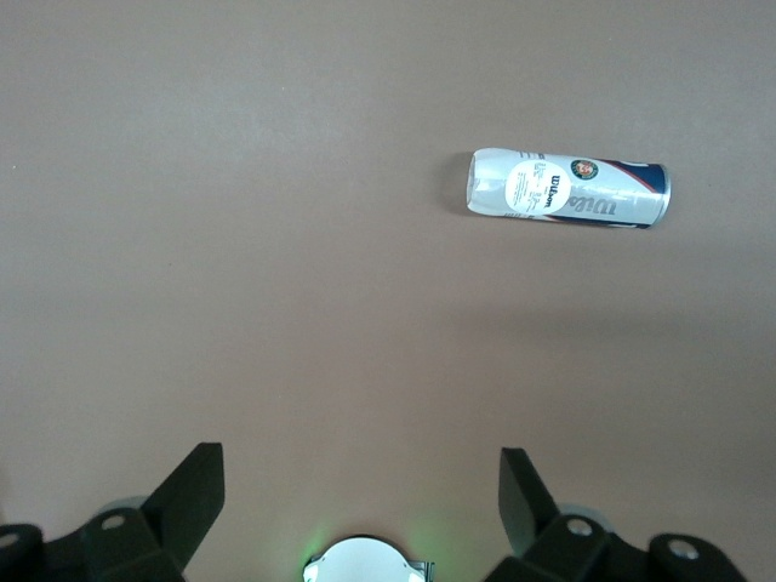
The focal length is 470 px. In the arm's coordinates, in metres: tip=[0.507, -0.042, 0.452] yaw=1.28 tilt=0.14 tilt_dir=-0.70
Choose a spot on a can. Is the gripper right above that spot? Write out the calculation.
Can: at (515, 184)
Spot straight below the gripper: (403, 269)
Offset right in the image ≈ 0.125 m
Offset up in the image ≈ 0.104 m
Image right, in the arm's axes = (cos(yaw), sin(yaw)) = (cos(1.28), sin(1.28)) = (0.287, 0.958)
Image up, in the arm's axes = (-sin(yaw), cos(yaw)) = (-0.958, 0.287)
Move = offset right × image right + offset up × image up = 0.125 × (0.287, 0.958) + 0.104 × (-0.958, 0.287) = (-0.064, 0.150) m
Goal = tip + move = (0.507, -0.042) + (-0.064, 0.150) = (0.443, 0.108) m
Distance to move = √((-0.064)² + 0.150²) = 0.163 m
Lined up (within 0.02 m)? 0.163 ≥ 0.02, so no
